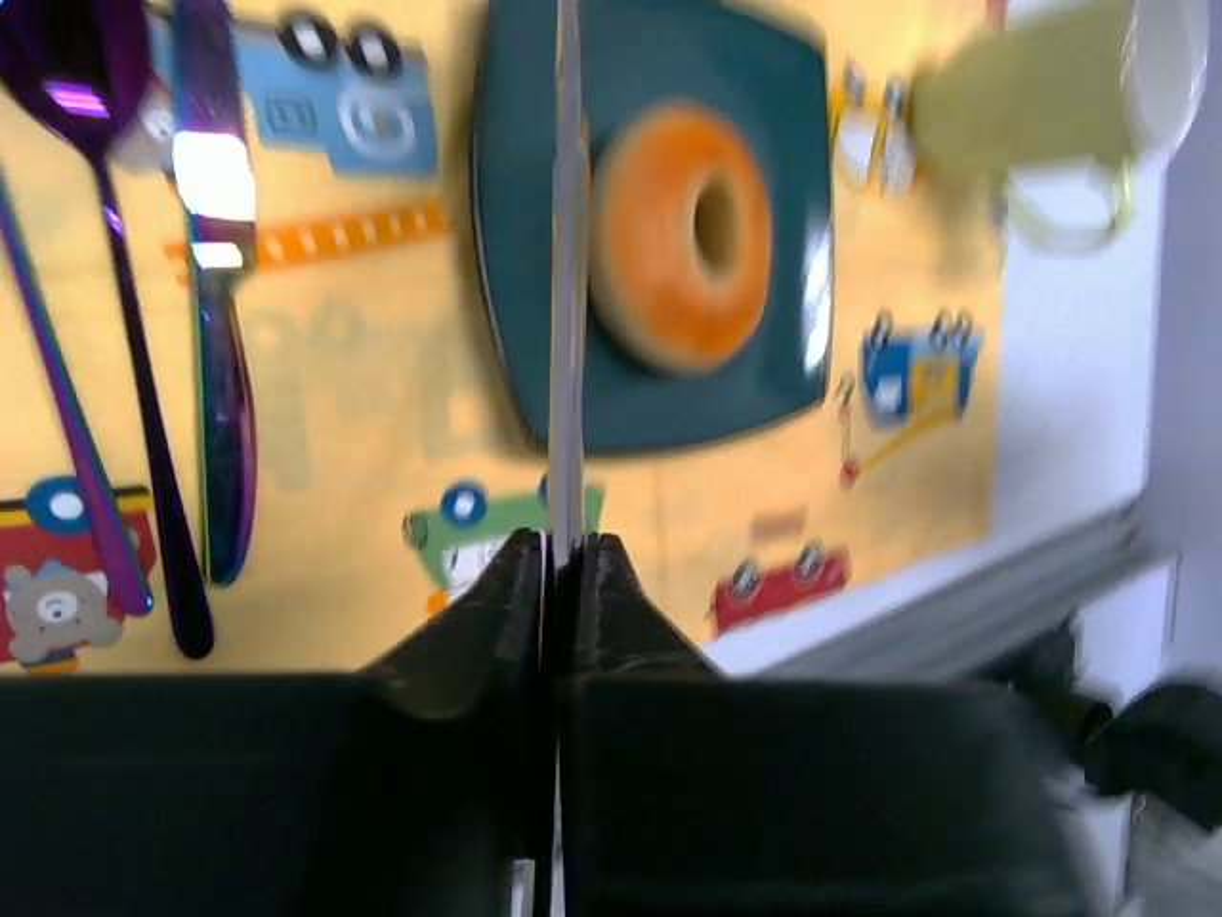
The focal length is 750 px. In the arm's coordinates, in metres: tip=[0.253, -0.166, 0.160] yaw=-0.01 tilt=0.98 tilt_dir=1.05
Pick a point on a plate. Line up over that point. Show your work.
Plate: pixel (707, 52)
Where the gripper would land: (352, 488)
Gap right in the image ≈ 0.135 m
Gap up in the image ≈ 0.171 m
Image right, in the arm's axes = (cos(yaw), sin(yaw)) = (cos(-0.01), sin(-0.01)) = (1.000, -0.010)
Image up, in the arm's axes = (-sin(yaw), cos(yaw)) = (0.010, 1.000)
Move = gap right · image right + gap up · image up = 0.135 · (1.000, -0.010) + 0.171 · (0.010, 1.000) = (0.137, 0.170) m
Target = tip + move = (0.253, -0.166) + (0.137, 0.170) = (0.390, 0.004) m
Length of the move = √(0.137² + 0.170²) = 0.218 m
Lined up to begin with (within 0.02 m)? 0.218 ≥ 0.02, so no
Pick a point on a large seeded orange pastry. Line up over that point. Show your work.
Large seeded orange pastry: pixel (680, 243)
Where the gripper would land: (352, 488)
Gap right in the image ≈ 0.104 m
Gap up in the image ≈ 0.088 m
Image right, in the arm's axes = (cos(yaw), sin(yaw)) = (cos(-0.01), sin(-0.01)) = (1.000, -0.010)
Image up, in the arm's axes = (-sin(yaw), cos(yaw)) = (0.010, 1.000)
Move = gap right · image right + gap up · image up = 0.104 · (1.000, -0.010) + 0.088 · (0.010, 1.000) = (0.105, 0.087) m
Target = tip + move = (0.253, -0.166) + (0.105, 0.087) = (0.358, -0.079) m
Length of the move = √(0.105² + 0.087²) = 0.136 m
Lined up to begin with (within 0.02 m)? 0.136 ≥ 0.02, so no
